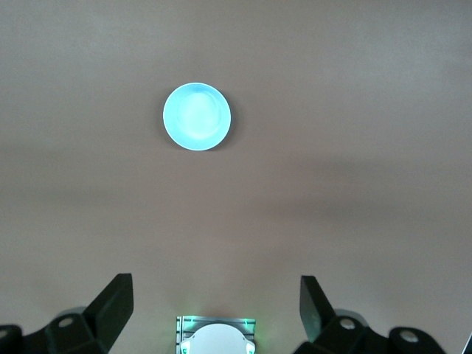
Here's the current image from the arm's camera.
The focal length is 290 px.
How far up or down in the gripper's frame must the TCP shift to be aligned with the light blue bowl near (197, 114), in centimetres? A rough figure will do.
14 centimetres up
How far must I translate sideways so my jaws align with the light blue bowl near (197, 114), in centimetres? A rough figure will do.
6 centimetres to the left
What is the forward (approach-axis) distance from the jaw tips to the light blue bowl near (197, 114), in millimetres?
405 millimetres
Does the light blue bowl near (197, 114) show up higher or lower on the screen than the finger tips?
higher
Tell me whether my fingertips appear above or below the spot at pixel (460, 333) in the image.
above
